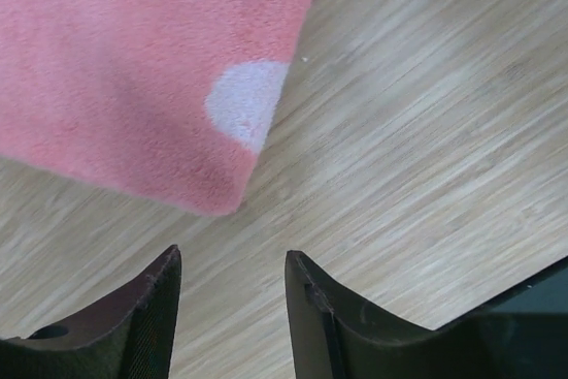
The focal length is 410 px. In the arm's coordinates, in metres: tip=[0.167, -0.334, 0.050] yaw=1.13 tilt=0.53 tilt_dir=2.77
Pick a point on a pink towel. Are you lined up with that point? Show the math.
Pink towel: at (124, 74)
Going straight down, the gripper lands at: (240, 219)
Error right in the image ~ -0.041 m
Error up in the image ~ 0.064 m
Image right, in the arm's axes = (cos(yaw), sin(yaw)) = (cos(1.13), sin(1.13)) = (0.427, 0.904)
Image up, in the arm's axes = (-sin(yaw), cos(yaw)) = (-0.904, 0.427)
Move = error right * image right + error up * image up = -0.041 * (0.427, 0.904) + 0.064 * (-0.904, 0.427) = (-0.075, -0.010) m
Goal = tip + move = (0.167, -0.334) + (-0.075, -0.010) = (0.092, -0.344) m
Distance to move = sqrt((-0.075)**2 + (-0.010)**2) = 0.076 m
Lined up (within 0.02 m)? 0.076 >= 0.02, so no
